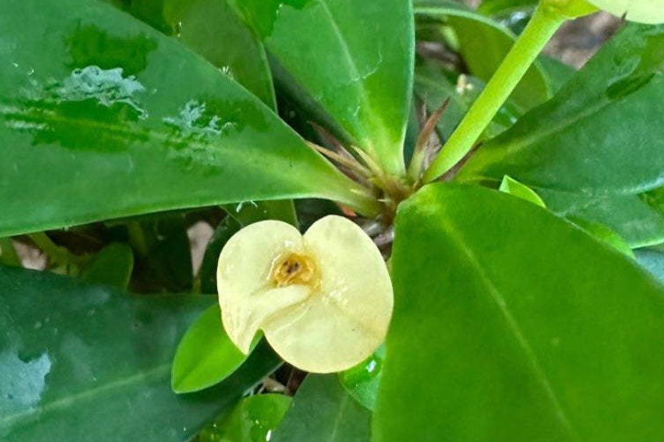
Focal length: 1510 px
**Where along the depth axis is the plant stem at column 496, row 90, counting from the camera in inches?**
7.1 in

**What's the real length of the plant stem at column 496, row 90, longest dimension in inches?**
1.0 in

